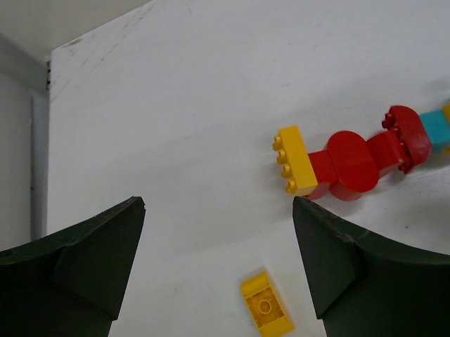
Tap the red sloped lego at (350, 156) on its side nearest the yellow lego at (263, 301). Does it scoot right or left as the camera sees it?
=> Right.
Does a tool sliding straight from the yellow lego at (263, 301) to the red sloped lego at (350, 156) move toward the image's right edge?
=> Yes.
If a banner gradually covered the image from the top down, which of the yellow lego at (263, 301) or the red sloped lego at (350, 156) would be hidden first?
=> The red sloped lego.
